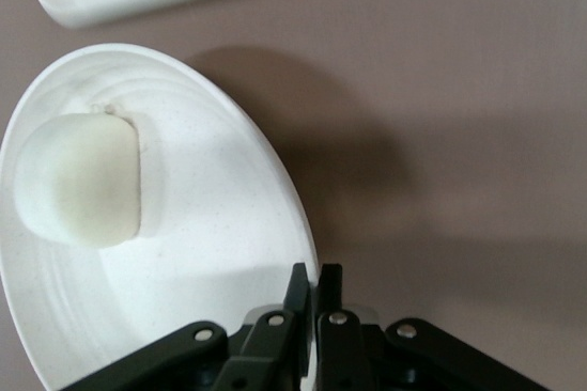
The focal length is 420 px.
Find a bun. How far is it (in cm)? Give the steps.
Location: (81, 180)
Endpoints: (74, 113), (78, 245)
Size in the image = sqrt((78 - 74)^2 + (245 - 113)^2) = 132 px
Actual size ≈ 6.7 cm
Distance = focal length * actual size / size in the image = 420 * 6.7 / 132 = 21.3 cm
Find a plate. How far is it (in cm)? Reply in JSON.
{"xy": [192, 306], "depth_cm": 20.0}
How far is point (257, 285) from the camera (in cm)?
18.1
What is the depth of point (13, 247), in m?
0.240
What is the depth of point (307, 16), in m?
0.184
